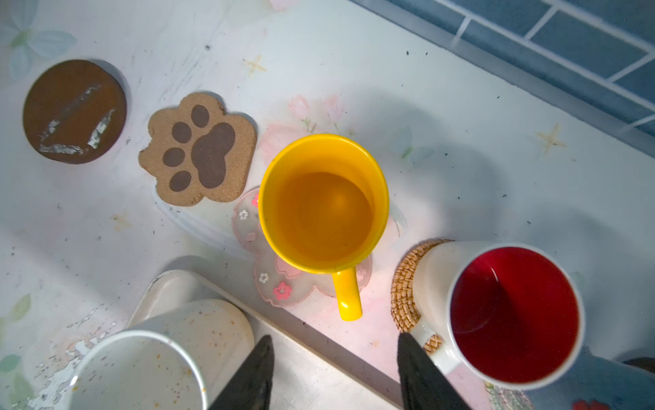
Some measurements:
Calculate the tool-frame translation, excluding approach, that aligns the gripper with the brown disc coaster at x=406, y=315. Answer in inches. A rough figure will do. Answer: right by 3 inches, down by 4 inches
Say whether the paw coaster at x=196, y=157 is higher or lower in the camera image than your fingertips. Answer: higher
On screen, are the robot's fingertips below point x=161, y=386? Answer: no
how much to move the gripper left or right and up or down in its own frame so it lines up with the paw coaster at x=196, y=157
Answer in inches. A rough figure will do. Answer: left by 6 inches, up by 1 inch
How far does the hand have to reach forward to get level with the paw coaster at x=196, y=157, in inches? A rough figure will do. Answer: 7 inches
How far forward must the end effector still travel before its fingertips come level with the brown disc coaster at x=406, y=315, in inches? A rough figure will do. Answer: 4 inches
